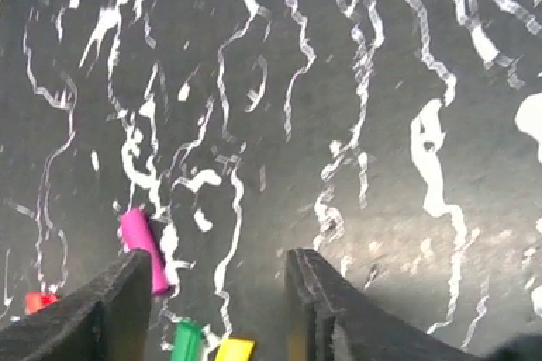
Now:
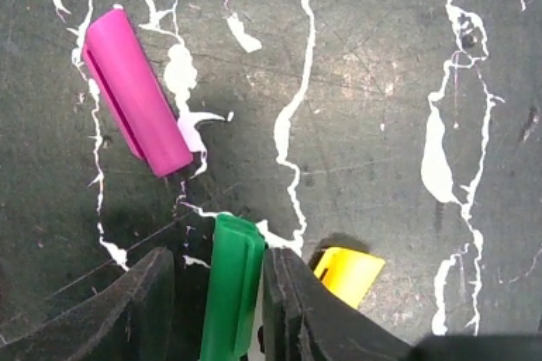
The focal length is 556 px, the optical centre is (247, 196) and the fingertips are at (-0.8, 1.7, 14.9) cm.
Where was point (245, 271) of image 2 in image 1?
[186, 352]
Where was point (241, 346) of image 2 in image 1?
out of view
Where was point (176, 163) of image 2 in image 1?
[156, 289]
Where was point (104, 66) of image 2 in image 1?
[128, 237]
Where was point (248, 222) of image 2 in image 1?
[197, 324]
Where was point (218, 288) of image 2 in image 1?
out of view
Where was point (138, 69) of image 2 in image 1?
[146, 238]
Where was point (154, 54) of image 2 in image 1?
[156, 231]
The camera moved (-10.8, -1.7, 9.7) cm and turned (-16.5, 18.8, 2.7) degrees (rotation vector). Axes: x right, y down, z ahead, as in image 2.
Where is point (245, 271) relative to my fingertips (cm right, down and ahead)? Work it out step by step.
Match in image 1: (186, 352)
Lens distortion: small
With the camera's turn undone = (186, 352) rotated by (16.5, -18.8, -2.7) degrees = (-3, 201)
Shift in x = -3 - 245 = -248 px
Pixels from centre = -3 - 247 = -250 px
Depth = (focal length * move right - pixels from centre * move ahead) / shift = (556 * (-10.8) - (-250) * 9.7) / (-248) = (-6004.8 - (-2425)) / (-248) = -3579.8 / (-248) = 14.4 cm
Right of the camera = (x - centre x) * depth / focal length = (245 - 247) * 14.4 / 556 = -0.1 cm
Down from the camera = (y - centre y) * depth / focal length = (271 - 196) * 14.4 / 556 = 1.9 cm
From the fingertips = (right, down, depth) - fingertips = (-0.1, 1.9, 14.4) - (-0.8, 1.7, 14.9) = (0.7, 0.2, -0.5) cm
Between the fingers? yes
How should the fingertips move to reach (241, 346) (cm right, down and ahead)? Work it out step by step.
Match in image 1: out of view, so can't triangulate
Estimated depth: about 15.1 cm
Right of the camera = (x - centre x) * depth / focal length = (241 - 247) * 15.1 / 556 = -0.2 cm
Down from the camera = (y - centre y) * depth / focal length = (346 - 196) * 15.1 / 556 = 4.1 cm
From the fingertips = (right, down, depth) - fingertips = (-0.2, 4.1, 15.1) - (-0.8, 1.7, 14.9) = (0.6, 2.4, 0.2) cm
Between the fingers? maybe
